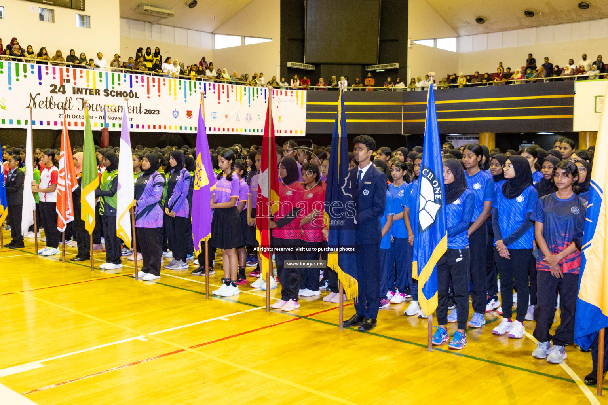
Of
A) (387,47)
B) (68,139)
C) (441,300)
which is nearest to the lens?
(441,300)

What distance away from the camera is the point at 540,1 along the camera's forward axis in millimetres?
22188

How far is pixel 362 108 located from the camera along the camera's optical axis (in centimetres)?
1986

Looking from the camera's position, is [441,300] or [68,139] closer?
[441,300]

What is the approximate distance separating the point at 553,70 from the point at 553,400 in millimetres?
17643

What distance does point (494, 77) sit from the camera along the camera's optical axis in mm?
19516

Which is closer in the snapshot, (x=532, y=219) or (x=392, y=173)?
(x=532, y=219)

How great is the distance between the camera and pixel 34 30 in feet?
55.8

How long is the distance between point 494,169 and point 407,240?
1325 mm

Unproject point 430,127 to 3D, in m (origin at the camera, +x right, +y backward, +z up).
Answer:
(1.11, -4.50, 0.66)

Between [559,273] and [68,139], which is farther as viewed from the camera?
[68,139]

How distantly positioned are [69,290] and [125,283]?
2.36 ft

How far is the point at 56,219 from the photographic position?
30.2 ft

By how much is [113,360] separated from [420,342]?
2.71m

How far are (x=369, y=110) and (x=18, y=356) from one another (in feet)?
55.9

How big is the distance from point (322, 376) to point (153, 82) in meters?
13.1

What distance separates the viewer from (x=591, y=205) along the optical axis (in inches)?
146

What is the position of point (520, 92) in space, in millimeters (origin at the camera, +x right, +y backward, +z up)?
(7485, -17688, 3814)

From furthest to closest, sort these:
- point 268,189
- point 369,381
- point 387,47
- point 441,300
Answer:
1. point 387,47
2. point 268,189
3. point 441,300
4. point 369,381

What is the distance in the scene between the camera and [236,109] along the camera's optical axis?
668 inches

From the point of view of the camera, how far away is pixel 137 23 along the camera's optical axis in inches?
943

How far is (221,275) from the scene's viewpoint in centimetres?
749

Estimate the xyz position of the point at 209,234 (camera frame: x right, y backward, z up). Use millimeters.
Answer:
(-1160, -6309, -393)
